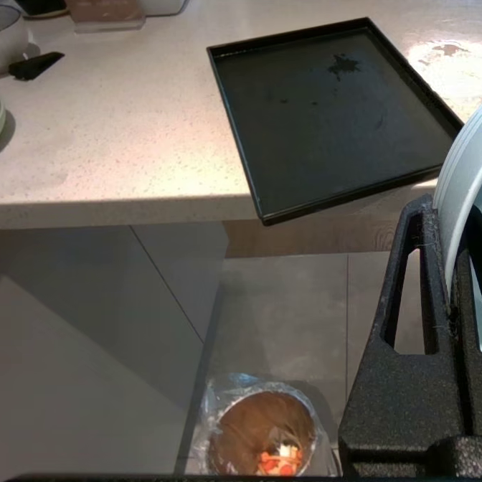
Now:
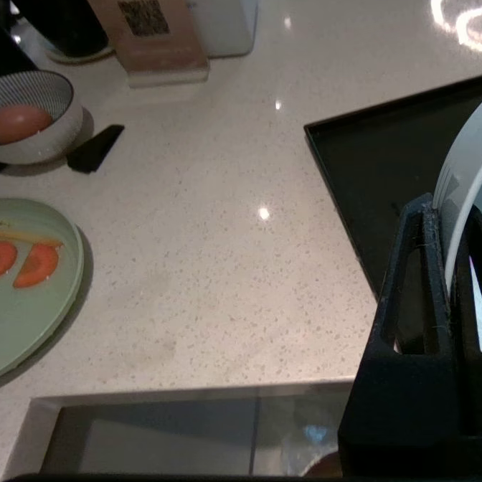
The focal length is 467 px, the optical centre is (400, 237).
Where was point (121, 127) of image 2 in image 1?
[61, 54]
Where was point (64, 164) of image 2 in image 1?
[7, 75]
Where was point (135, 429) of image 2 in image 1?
[47, 309]
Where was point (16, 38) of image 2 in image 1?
out of view
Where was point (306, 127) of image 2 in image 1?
[209, 50]
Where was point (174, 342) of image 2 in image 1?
[66, 174]
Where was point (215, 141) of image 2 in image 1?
[136, 63]
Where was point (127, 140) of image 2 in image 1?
[64, 62]
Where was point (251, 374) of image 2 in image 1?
[123, 192]
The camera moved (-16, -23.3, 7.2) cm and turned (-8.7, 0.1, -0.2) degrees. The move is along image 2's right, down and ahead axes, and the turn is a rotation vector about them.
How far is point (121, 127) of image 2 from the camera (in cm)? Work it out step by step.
Match in image 1: (61, 54)
Lens distortion: too large to triangulate
Depth by eye: about 54.1 cm
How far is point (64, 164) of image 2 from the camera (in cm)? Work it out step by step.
Match in image 1: (7, 75)
Lens distortion: too large to triangulate
Depth by eye: about 51.2 cm
